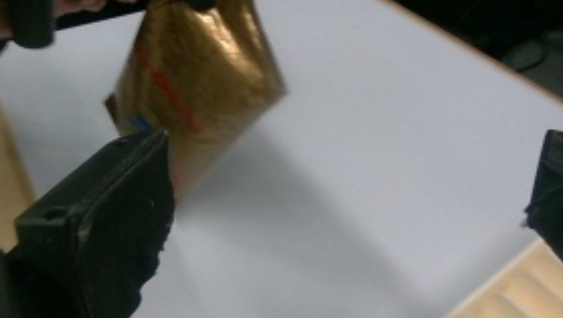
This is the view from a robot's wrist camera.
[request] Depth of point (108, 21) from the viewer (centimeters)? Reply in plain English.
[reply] 57.4 cm.
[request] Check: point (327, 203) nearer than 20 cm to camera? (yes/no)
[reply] No.
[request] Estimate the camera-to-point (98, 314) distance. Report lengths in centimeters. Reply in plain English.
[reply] The camera is 7.0 cm from point (98, 314).
